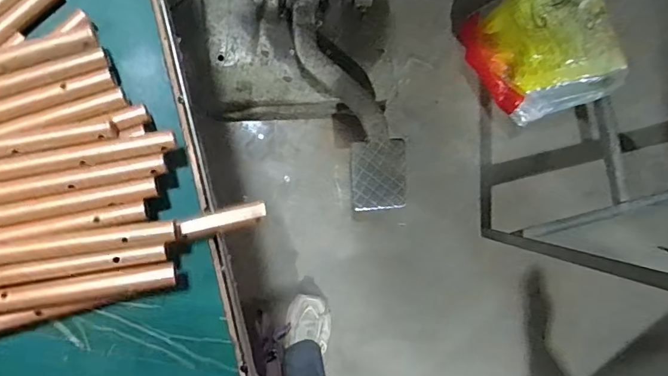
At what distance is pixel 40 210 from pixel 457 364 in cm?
104.0

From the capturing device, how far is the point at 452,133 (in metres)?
1.198

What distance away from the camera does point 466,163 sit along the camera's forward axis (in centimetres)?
119.8

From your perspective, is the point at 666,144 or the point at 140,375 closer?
the point at 140,375

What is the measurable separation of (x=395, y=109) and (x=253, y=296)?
57.0cm

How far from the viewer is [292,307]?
110.8cm

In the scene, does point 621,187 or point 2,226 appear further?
point 621,187

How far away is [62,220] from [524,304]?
1.133m

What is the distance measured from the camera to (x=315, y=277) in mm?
1149

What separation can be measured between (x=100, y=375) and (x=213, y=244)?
5.65 inches

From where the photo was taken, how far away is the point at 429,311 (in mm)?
1168

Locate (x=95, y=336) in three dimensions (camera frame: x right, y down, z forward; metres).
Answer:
(-0.201, 0.125, 0.391)

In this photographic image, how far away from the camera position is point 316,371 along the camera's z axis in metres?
1.018

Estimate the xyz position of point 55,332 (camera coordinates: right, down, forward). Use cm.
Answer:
(-23.1, 12.0, 38.5)

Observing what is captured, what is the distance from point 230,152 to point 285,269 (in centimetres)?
31.5

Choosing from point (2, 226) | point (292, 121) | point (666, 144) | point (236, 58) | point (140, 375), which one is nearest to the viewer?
point (2, 226)

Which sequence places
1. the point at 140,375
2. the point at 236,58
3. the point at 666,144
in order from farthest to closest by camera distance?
the point at 666,144, the point at 236,58, the point at 140,375

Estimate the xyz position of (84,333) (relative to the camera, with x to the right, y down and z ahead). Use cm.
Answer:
(-20.9, 12.2, 39.0)

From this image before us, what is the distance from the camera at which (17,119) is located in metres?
0.350

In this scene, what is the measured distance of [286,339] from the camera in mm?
1093

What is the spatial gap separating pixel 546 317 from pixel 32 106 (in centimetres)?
128.5

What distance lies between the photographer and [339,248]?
1.142 metres

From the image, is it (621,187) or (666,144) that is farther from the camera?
(666,144)
